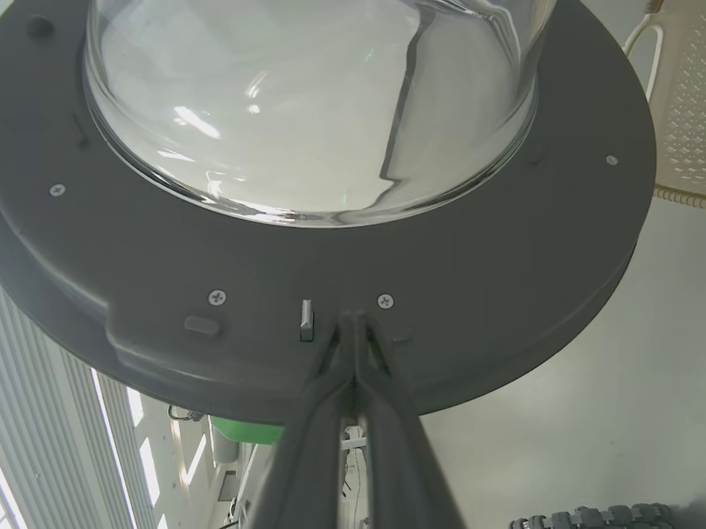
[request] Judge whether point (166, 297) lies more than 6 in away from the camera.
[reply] no
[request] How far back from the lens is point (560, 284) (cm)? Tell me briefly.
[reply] Point (560, 284) is at a depth of 12.3 cm.
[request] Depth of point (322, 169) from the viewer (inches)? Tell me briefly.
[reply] From where the picture was taken, point (322, 169) is about 5.0 in away.
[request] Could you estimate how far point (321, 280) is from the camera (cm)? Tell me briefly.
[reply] Looking through the camera, point (321, 280) is about 11.6 cm away.
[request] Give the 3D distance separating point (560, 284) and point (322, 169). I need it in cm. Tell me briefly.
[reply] As the crow flies, point (560, 284) to point (322, 169) is 8.9 cm.
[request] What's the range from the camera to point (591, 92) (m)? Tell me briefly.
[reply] From where the picture was taken, point (591, 92) is about 0.164 m away.
